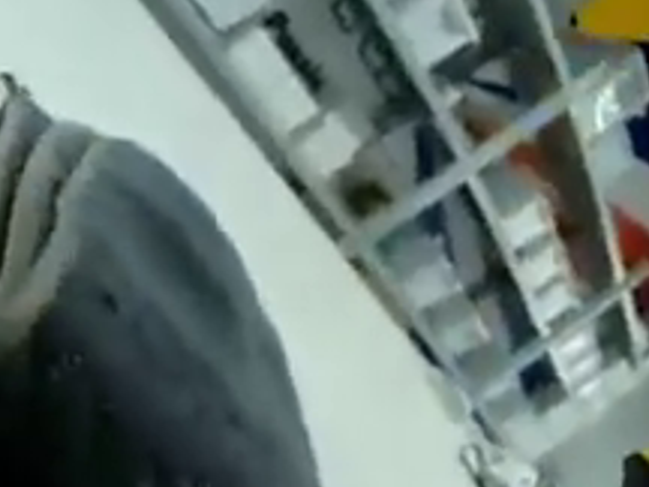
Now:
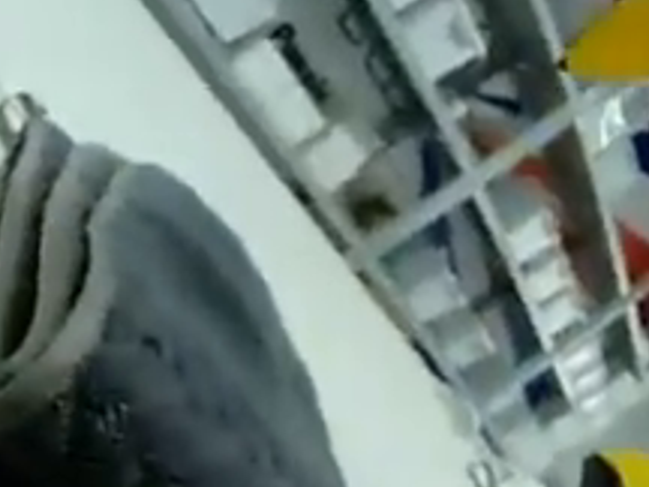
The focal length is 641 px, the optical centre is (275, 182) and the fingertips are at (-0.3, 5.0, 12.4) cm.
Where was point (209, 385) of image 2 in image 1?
[167, 344]
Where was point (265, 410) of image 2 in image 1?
[227, 371]
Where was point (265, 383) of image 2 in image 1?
[230, 348]
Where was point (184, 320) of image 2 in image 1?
[148, 284]
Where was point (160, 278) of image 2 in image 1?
[128, 245]
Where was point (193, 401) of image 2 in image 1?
[151, 358]
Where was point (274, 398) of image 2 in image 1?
[239, 362]
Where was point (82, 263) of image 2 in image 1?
[48, 228]
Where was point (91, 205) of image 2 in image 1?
[62, 178]
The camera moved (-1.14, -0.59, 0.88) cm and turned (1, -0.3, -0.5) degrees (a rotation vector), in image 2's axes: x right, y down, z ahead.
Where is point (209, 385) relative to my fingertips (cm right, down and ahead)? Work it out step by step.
Match in image 1: (167, 344)
Lens distortion: small
With the camera's turn undone = (167, 344) rotated by (-1, 0.3, 0.5) degrees = (169, 355)
Disparity in x = 169 - 209 = -40 px
Pixels from centre = 169 - 275 = -106 px
Depth = (focal length * move right - pixels from centre * move ahead) / disparity = (641 * (-1.14) - (-106) * 0.88) / (-40) = (-730.74 - (-93.28)) / (-40) = -637.46 / (-40) = 15.9 cm
Right of the camera ~ -1.7 cm
Down from the camera ~ 5.3 cm
Offset = (right, down, depth) - fingertips = (-1.7, 5.3, 15.9) - (-0.3, 5.0, 12.4) = (-1.4, 0.3, 3.5) cm
If I closed now, would that point be between the fingertips? no
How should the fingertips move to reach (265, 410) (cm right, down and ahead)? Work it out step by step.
Match in image 1: (227, 371)
Lens distortion: small
With the camera's turn undone = (227, 371) rotated by (-1, 0.3, 0.5) degrees = (228, 383)
Disparity in x = 228 - 265 = -37 px
Pixels from centre = 228 - 275 = -47 px
Depth = (focal length * move right - pixels from centre * move ahead) / disparity = (641 * (-1.14) - (-47) * 0.88) / (-37) = (-730.74 - (-41.36)) / (-37) = -689.38 / (-37) = 18.6 cm
Right of the camera ~ -0.3 cm
Down from the camera ~ 6.9 cm
Offset = (right, down, depth) - fingertips = (-0.3, 6.9, 18.6) - (-0.3, 5.0, 12.4) = (0.0, 1.9, 6.2) cm
If I closed now, would that point be between the fingertips? no
